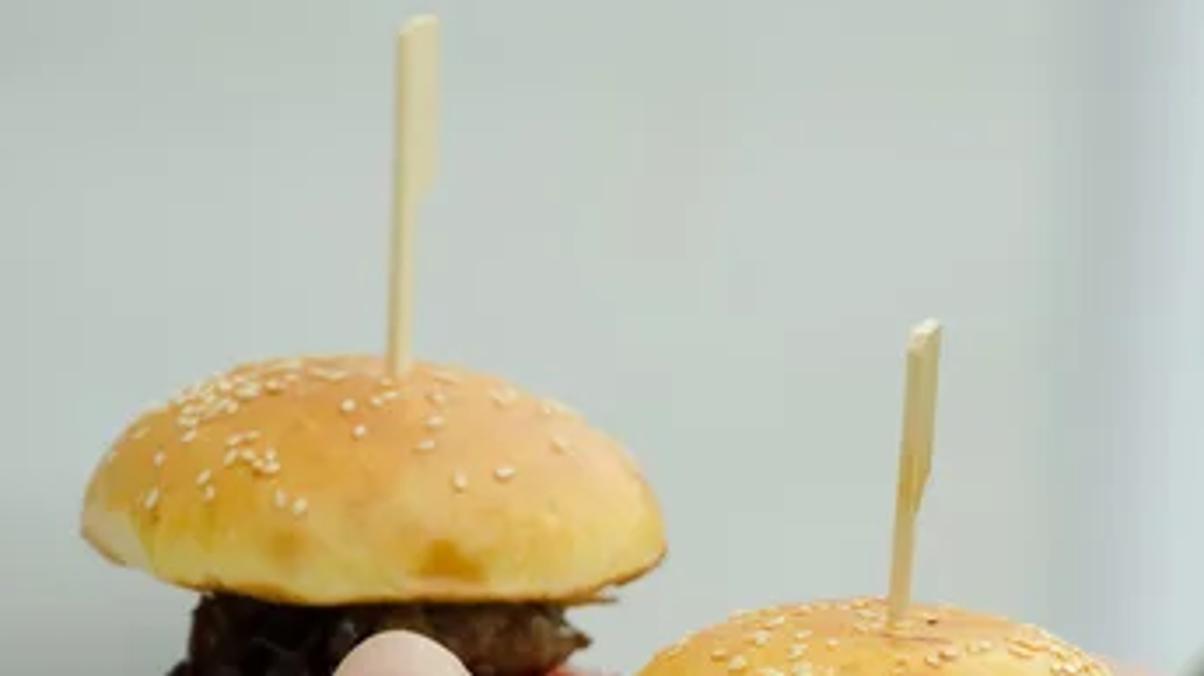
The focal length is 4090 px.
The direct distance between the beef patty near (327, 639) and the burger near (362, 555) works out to 2.3 cm.
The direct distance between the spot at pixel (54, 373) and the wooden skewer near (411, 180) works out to 26.9 cm.
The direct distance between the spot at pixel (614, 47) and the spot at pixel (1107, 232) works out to 15.4 cm.
